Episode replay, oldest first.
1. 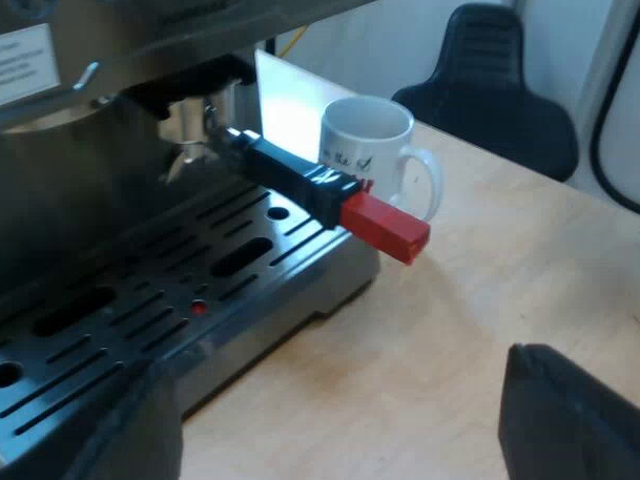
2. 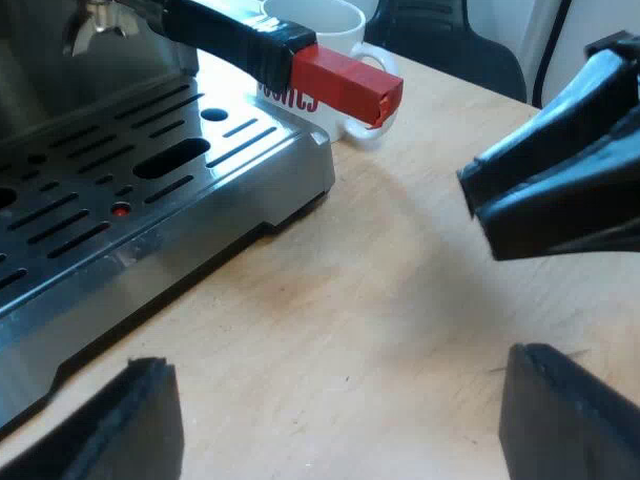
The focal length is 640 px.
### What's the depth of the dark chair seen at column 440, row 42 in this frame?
The dark chair seen at column 440, row 42 sits about 1104 millimetres away.

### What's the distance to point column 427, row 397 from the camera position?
Around 341 millimetres.

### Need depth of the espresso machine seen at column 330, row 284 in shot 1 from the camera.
I'd say 468 millimetres.

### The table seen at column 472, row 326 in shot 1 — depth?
The table seen at column 472, row 326 in shot 1 sits about 498 millimetres away.

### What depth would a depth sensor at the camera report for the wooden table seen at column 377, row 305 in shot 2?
391 millimetres from the camera.

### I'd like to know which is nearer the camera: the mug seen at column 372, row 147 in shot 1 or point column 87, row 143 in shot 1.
Point column 87, row 143 in shot 1 is nearer the lens.

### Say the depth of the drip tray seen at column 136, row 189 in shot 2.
It's 359 millimetres away.

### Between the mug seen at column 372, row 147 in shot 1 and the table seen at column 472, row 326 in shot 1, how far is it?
That's roughly 166 millimetres.

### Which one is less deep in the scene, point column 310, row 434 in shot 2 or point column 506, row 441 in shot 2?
Point column 506, row 441 in shot 2 sits closer.

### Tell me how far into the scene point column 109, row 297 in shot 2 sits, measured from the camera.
314 millimetres or so.

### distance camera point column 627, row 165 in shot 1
Roughly 1404 millimetres.

